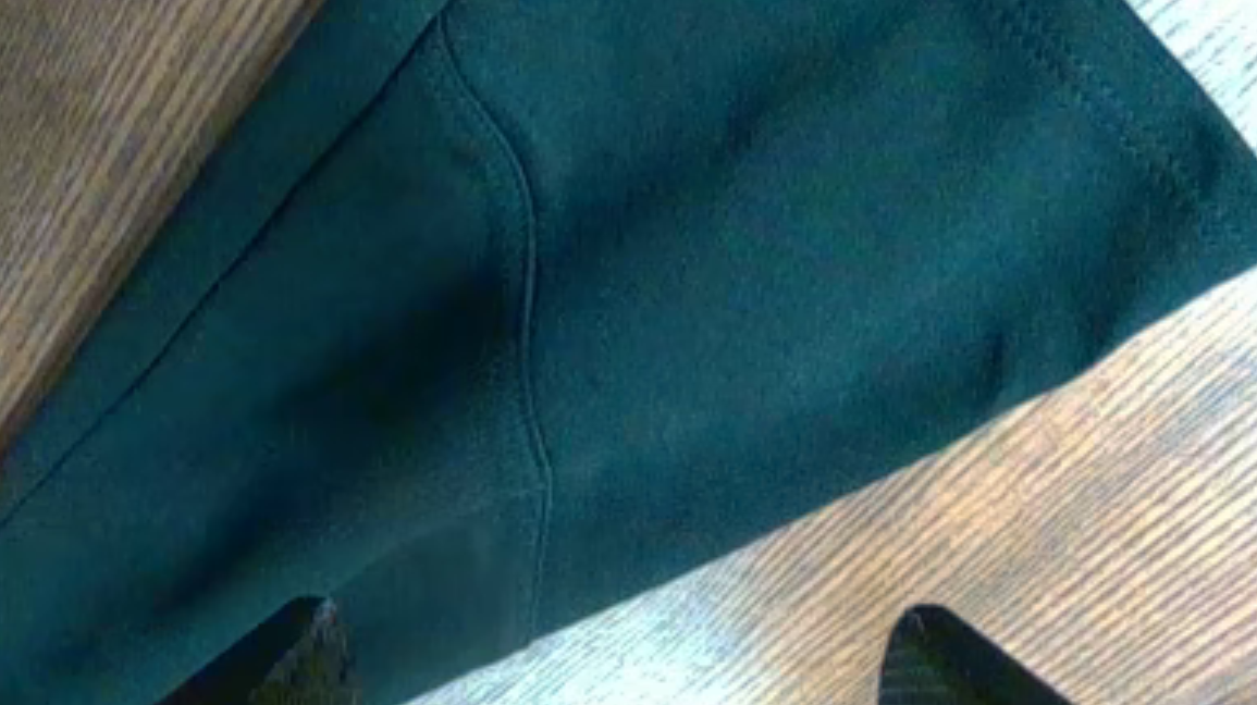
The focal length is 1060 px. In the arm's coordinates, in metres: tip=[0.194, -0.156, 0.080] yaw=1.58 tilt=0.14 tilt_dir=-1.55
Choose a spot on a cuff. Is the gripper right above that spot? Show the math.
Cuff: pixel (889, 109)
Going straight down, the gripper lands at: (692, 253)
Gap right in the image ~ 0.029 m
Gap up in the image ~ 0.027 m
Image right, in the arm's axes = (cos(yaw), sin(yaw)) = (cos(1.58), sin(1.58)) = (-0.009, 1.000)
Image up, in the arm's axes = (-sin(yaw), cos(yaw)) = (-1.000, -0.009)
Move = gap right * image right + gap up * image up = 0.029 * (-0.009, 1.000) + 0.027 * (-1.000, -0.009) = (-0.027, 0.029) m
New position = tip + move = (0.194, -0.156) + (-0.027, 0.029) = (0.167, -0.127) m
Length of the move = sqrt((-0.027)**2 + 0.029**2) = 0.040 m
Lined up (within 0.02 m)? 0.040 >= 0.02, so no
